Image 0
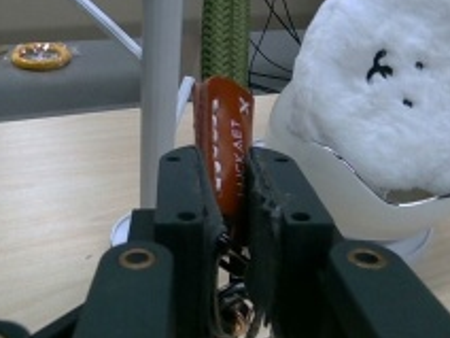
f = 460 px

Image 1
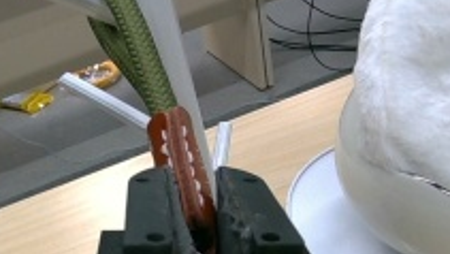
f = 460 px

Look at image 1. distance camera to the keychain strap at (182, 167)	0.11 m
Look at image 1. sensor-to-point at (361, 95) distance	0.22 m
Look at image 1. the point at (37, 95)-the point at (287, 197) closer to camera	the point at (287, 197)
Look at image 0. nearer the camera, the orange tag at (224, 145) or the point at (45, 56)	the orange tag at (224, 145)
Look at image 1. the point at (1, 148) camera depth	1.76 m
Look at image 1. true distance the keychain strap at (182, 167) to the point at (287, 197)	0.25 m
